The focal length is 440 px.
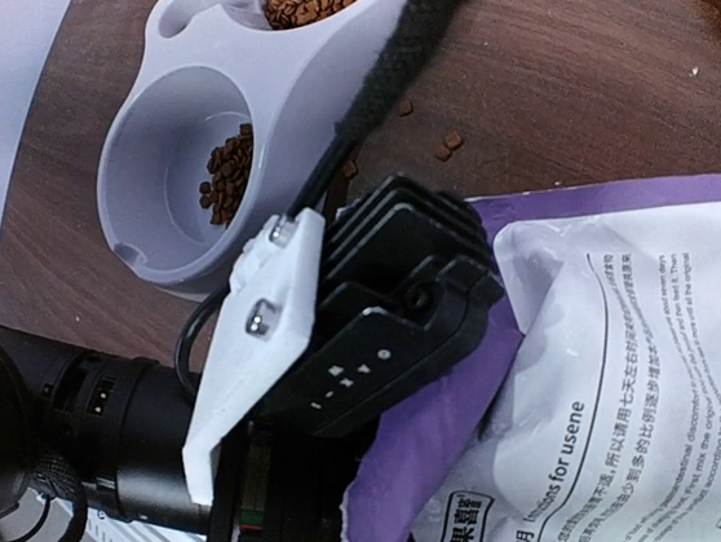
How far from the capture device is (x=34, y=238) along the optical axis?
0.364 metres

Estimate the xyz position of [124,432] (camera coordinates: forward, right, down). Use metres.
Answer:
(0.109, -0.069, 0.047)

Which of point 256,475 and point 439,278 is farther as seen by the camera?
point 256,475

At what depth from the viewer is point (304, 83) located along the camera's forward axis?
20.4 cm

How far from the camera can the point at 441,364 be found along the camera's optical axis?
72mm

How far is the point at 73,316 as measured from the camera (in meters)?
0.338

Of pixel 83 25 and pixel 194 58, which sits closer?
pixel 194 58

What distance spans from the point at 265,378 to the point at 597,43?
24.4cm

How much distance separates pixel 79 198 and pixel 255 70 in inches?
9.25

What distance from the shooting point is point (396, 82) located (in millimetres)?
237

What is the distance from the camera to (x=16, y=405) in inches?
3.54

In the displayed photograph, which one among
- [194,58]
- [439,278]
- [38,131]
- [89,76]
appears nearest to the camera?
[439,278]

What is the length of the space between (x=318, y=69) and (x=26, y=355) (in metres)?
0.180

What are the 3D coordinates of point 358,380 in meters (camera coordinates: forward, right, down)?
(0.076, 0.000, 0.019)

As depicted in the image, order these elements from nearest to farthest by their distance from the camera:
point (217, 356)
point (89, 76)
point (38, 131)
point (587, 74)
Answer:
point (217, 356), point (587, 74), point (89, 76), point (38, 131)

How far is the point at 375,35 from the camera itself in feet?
0.670

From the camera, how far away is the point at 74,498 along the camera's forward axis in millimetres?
102

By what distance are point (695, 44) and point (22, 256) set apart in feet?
1.965

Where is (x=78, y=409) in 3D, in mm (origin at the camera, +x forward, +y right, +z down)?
(109, -86, 41)

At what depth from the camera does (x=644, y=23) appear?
18.8 cm

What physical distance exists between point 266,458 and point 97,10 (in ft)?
1.514
